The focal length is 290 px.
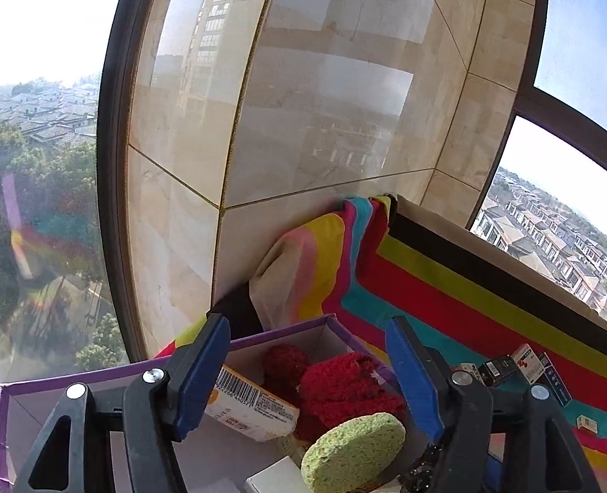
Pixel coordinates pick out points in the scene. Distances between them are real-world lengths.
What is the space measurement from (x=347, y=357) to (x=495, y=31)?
770 mm

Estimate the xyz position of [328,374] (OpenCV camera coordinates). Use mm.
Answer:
(18, 93, 194)

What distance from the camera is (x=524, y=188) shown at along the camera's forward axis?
0.705 m

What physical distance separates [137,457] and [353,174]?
1.046 ft

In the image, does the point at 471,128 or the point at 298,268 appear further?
the point at 471,128

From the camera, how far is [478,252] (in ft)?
1.355

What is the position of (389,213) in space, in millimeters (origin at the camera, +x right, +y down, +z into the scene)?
(137, -52, 443)

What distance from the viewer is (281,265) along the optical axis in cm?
24.3

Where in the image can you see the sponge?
(353,455)

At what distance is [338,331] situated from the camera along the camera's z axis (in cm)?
24.1

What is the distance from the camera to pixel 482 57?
47.9cm

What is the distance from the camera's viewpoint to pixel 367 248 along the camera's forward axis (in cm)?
43.9

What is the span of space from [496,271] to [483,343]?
0.125m

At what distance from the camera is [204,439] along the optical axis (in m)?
0.185

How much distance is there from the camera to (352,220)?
31.0 centimetres

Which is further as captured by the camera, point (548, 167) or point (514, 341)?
point (548, 167)

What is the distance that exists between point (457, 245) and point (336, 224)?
0.262 metres

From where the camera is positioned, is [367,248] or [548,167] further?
[548,167]
